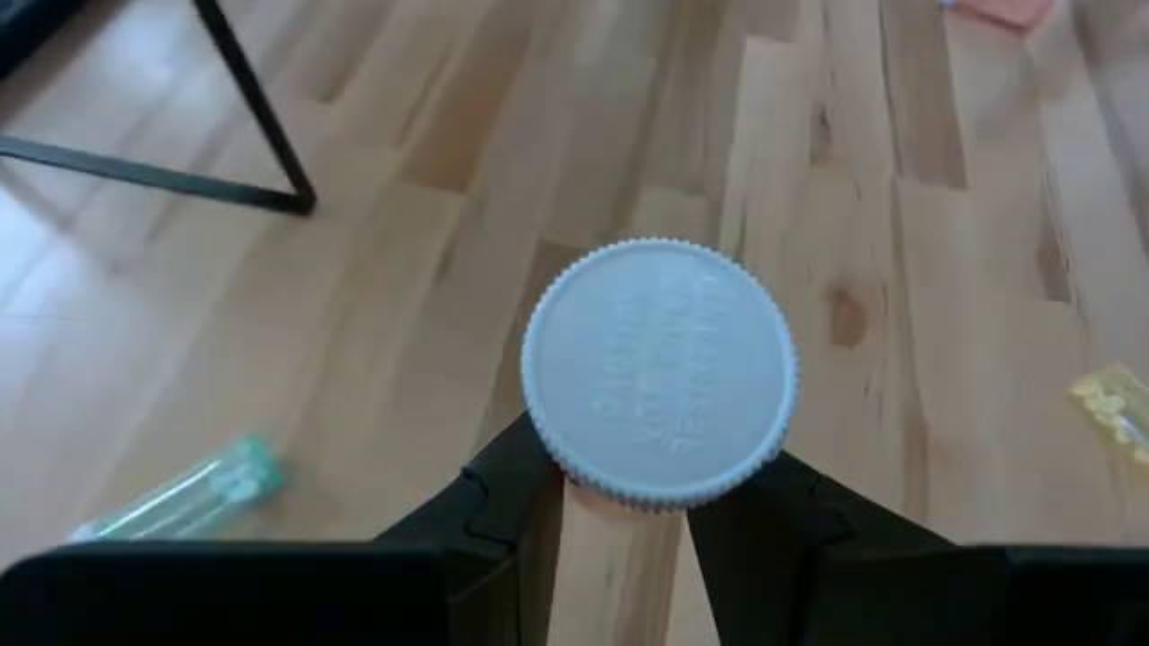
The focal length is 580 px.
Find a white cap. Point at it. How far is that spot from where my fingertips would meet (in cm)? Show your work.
Where the fingertips would meet: at (632, 429), depth ≈ 11.0 cm
White cap: at (659, 359), depth ≈ 7.1 cm
Ahead = object depth − fingertip depth = 7.1 − 11.0 = -3.9 cm
Right of the fingertips ≈ 0.0 cm
Down from the fingertips ≈ -1.5 cm
Total distance = √(ahead² + right² + down²) = √((-3.9)² + 0.0² + (-1.5)²) = 4.2 cm
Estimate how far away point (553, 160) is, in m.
0.314
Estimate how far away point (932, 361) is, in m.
0.266
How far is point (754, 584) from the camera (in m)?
0.072
